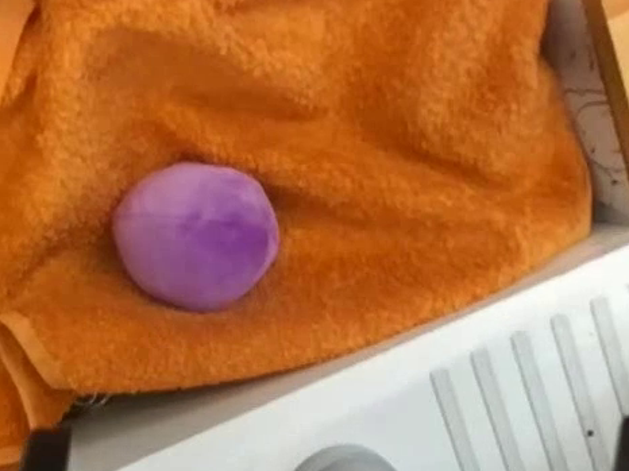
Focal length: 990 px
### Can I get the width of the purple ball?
64 mm

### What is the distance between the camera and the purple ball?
390 mm

